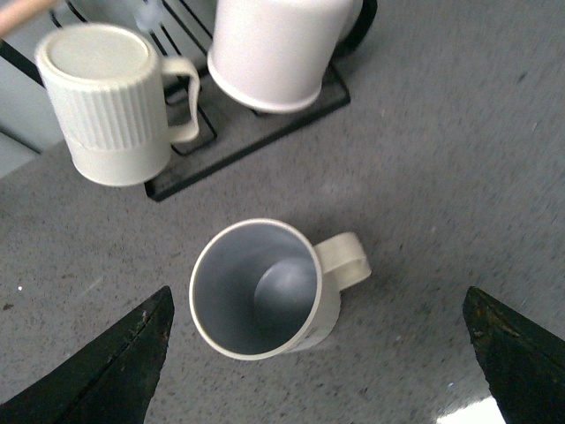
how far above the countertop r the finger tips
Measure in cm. approximately 18.9 cm
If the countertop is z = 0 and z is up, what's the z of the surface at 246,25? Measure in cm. approximately 13.8 cm
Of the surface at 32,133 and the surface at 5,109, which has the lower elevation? the surface at 32,133
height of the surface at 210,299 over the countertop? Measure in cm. approximately 8.2 cm
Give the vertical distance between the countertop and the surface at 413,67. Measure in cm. approximately 0.0 cm
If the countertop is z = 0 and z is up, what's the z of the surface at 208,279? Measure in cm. approximately 8.7 cm
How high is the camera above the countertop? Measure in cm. approximately 28.8 cm
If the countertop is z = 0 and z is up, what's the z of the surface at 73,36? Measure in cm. approximately 15.7 cm
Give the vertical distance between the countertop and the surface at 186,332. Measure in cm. approximately 0.0 cm
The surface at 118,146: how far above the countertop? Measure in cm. approximately 10.9 cm
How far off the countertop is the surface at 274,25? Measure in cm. approximately 13.8 cm
